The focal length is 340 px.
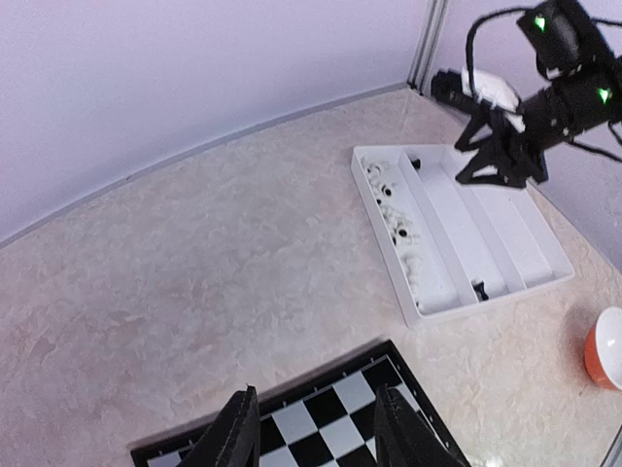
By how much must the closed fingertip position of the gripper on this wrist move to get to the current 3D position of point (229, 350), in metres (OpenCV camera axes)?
(-0.085, 0.068, 0.237)

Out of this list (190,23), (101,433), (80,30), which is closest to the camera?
(101,433)

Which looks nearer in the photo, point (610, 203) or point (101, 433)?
point (101, 433)

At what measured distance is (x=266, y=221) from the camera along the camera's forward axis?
1.422 ft

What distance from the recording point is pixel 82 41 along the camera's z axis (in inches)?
11.74

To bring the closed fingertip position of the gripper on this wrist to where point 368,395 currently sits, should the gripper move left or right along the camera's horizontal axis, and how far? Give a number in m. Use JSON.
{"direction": "right", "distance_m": 0.052}

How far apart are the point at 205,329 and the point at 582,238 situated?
23.80 inches

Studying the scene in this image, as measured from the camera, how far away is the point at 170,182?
46.1 centimetres

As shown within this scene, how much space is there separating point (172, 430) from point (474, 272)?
1.293ft

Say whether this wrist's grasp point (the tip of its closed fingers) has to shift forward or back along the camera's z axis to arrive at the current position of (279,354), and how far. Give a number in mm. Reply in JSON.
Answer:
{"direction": "forward", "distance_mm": 239}

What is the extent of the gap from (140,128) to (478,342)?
0.534 m

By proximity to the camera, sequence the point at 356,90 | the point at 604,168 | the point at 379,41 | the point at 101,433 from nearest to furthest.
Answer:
the point at 101,433
the point at 604,168
the point at 379,41
the point at 356,90

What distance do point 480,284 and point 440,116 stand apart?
15.18 inches

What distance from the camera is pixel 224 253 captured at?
400 mm

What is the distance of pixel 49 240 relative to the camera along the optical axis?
38.4cm

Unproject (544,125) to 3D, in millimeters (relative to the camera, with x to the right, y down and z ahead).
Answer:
(219, -102, 262)

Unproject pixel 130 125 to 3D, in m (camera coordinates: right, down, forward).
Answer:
(-0.261, -0.156, 0.430)

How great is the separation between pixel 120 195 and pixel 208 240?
166mm

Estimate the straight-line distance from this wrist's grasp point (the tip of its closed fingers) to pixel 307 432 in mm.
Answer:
220

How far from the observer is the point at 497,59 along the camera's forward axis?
55.0 cm

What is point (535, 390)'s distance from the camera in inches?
12.48

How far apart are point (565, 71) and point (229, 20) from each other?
0.413m

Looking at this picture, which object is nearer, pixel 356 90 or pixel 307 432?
pixel 307 432

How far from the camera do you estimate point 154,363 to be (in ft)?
1.025

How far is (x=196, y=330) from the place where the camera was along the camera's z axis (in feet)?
1.115

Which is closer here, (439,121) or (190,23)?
(190,23)

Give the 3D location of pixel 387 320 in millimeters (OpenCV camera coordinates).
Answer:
(83, 95, 365)
